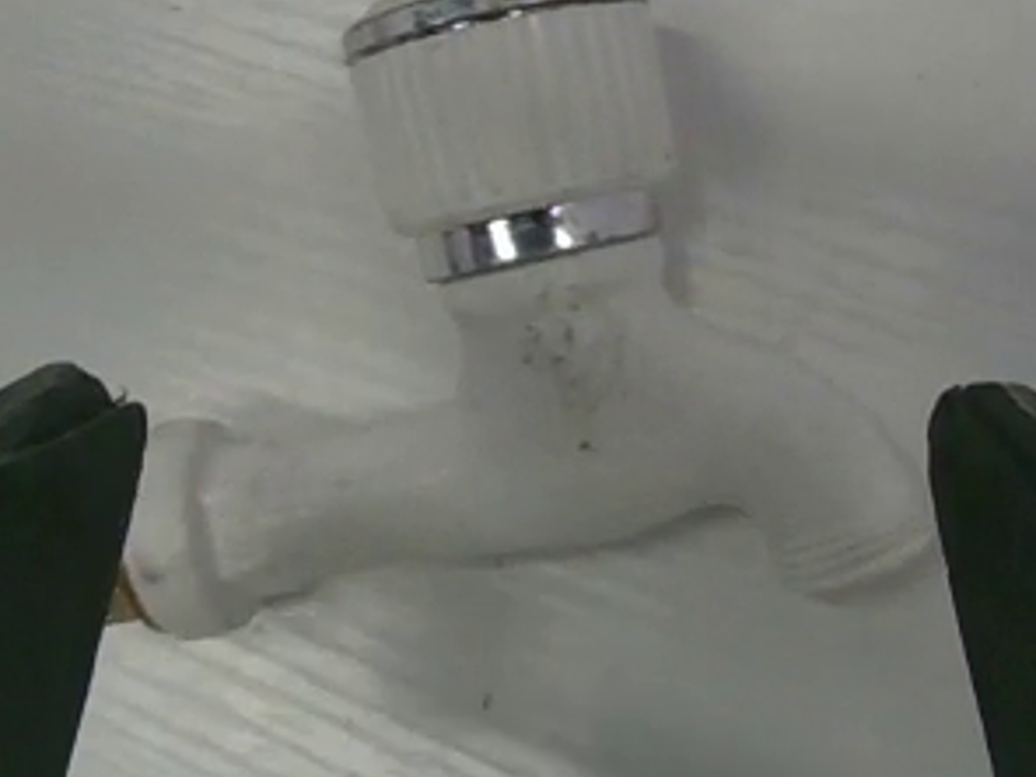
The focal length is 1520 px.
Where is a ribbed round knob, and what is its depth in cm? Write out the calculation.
Location: (498, 47)
Edges: (367, 136), (661, 69)
Apparent span = sqrt((661 - 367)^2 + (136 - 69)^2) = 302 px
True span: about 3.7 cm
Distance from the camera = focal length * true span / apparent span = 1520 * 3.7 / 302 = 18.6 cm
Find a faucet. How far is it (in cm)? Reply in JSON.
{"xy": [624, 421], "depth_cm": 18.3}
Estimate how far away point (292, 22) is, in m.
0.218
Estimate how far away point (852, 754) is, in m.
0.194
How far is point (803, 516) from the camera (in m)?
0.188
